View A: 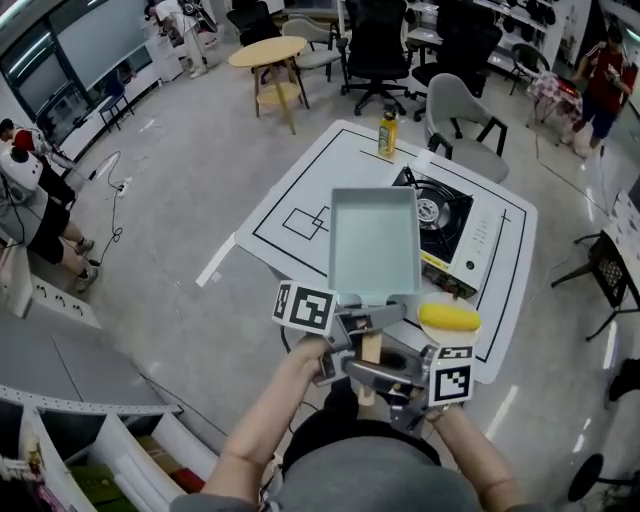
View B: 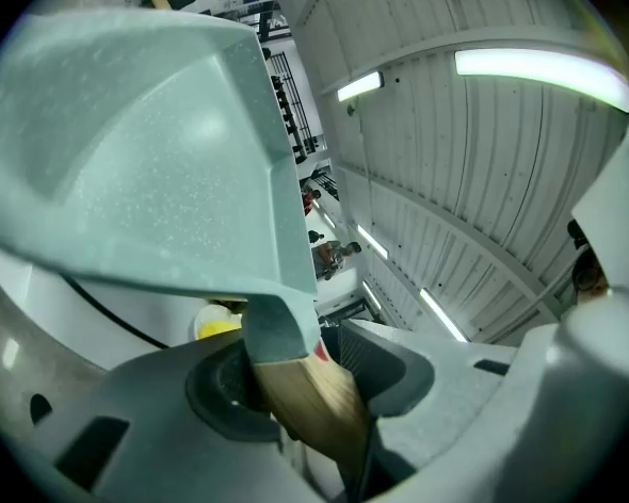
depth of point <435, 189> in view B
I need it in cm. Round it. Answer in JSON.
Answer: {"result_cm": 182}
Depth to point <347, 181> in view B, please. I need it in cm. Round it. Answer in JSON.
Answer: {"result_cm": 444}
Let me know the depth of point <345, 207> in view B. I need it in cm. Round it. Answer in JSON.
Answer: {"result_cm": 500}
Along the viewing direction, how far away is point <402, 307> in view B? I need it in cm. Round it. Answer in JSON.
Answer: {"result_cm": 426}
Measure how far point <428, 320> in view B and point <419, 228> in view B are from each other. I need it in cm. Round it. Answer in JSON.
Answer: {"result_cm": 226}
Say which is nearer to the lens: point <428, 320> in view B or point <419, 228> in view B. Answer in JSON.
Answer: {"result": "point <419, 228> in view B"}
